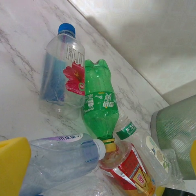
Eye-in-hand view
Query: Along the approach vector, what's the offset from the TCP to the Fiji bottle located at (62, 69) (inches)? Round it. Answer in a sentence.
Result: The along-axis distance from the fingertips to the Fiji bottle located at (62, 69) works out to 6 inches.
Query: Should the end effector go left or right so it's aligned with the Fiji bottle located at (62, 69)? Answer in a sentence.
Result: Relative to my fingers, the Fiji bottle located at (62, 69) is on my left.
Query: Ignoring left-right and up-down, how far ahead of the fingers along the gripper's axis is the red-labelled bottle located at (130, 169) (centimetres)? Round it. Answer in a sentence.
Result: Along the tool axis, the red-labelled bottle located at (130, 169) sits beyond the tool tip by 9 centimetres.
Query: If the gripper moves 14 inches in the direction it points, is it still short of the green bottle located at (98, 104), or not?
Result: No
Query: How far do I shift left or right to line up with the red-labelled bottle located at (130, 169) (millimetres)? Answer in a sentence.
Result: With respect to the gripper tips, the lateral displacement of the red-labelled bottle located at (130, 169) is 30 millimetres to the right.
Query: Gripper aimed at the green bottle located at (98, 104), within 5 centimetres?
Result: No
